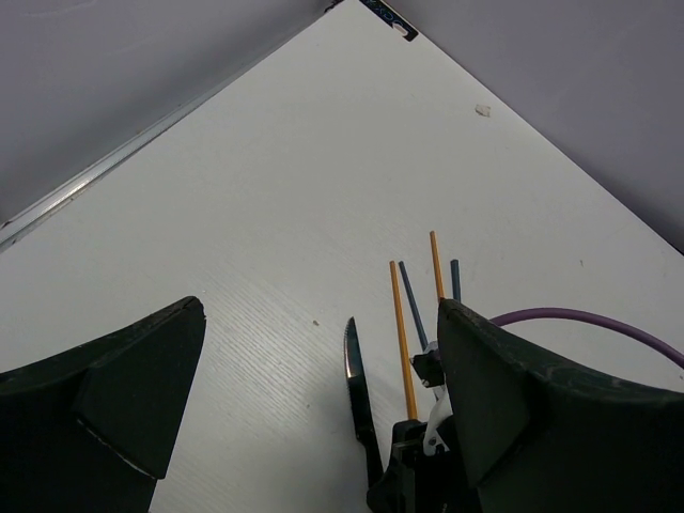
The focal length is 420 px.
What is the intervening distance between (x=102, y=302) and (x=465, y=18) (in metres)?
0.606

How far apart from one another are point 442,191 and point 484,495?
47.7 cm

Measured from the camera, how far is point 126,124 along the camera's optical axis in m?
0.451

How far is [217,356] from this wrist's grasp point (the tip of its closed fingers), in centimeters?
26.0

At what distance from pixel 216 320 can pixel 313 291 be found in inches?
3.98

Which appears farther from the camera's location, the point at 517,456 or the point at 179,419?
the point at 179,419

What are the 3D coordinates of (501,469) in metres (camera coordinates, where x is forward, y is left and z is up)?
(0.091, -0.037, -0.046)

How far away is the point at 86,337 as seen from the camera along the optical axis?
34.9 cm

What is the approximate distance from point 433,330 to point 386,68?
375mm

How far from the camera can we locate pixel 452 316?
0.130 m

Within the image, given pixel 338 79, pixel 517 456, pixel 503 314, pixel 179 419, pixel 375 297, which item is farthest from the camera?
pixel 338 79

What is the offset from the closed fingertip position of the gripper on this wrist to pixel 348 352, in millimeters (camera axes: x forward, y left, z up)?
(271, -20, -75)

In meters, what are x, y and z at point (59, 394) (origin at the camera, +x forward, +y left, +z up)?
(0.073, 0.048, -0.024)

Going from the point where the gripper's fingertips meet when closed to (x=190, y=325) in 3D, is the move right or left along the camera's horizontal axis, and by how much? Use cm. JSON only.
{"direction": "left", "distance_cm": 4.1}

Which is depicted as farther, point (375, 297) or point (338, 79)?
point (338, 79)

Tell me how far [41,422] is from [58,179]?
0.421m

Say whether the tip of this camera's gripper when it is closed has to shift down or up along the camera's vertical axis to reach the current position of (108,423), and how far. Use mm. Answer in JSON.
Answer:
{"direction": "down", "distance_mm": 18}

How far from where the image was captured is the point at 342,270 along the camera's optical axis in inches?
17.81

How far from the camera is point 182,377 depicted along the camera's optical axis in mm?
129

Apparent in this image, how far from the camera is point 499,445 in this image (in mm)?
92

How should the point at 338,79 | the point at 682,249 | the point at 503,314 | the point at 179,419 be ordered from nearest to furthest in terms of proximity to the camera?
the point at 179,419 < the point at 503,314 < the point at 338,79 < the point at 682,249

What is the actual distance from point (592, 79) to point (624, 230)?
0.233m

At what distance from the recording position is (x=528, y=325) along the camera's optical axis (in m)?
0.510

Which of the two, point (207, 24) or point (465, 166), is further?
point (465, 166)

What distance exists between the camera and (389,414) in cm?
41.2

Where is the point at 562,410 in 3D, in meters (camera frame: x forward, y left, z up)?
(0.066, -0.036, -0.024)

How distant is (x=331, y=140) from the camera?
0.515 m
